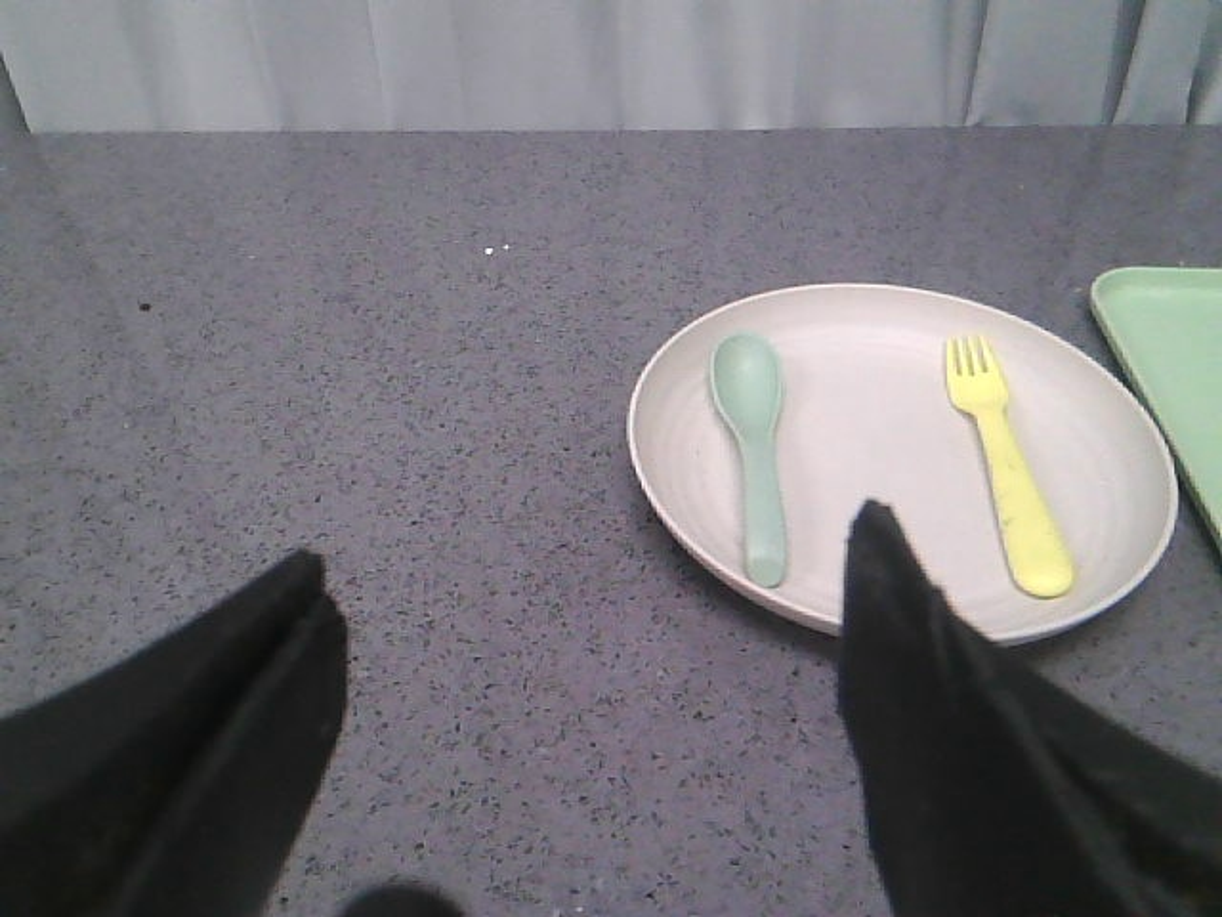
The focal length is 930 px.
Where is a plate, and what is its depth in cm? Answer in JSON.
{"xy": [871, 428], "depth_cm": 44.8}
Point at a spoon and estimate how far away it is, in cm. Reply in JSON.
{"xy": [745, 367], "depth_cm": 45.4}
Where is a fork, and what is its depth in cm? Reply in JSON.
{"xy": [1037, 554], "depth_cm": 37.2}
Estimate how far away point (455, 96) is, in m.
0.717
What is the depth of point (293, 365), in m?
0.507
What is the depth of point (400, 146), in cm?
71.9
